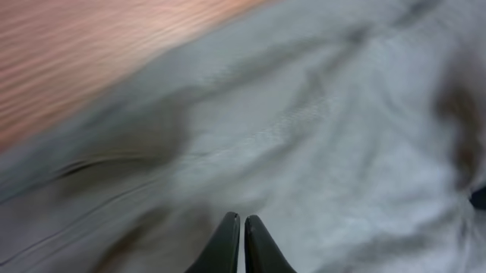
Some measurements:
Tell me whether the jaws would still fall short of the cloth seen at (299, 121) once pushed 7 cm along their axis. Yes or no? yes
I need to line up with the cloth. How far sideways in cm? 4.4 cm to the right.
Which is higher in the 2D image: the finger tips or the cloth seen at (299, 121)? The cloth seen at (299, 121).
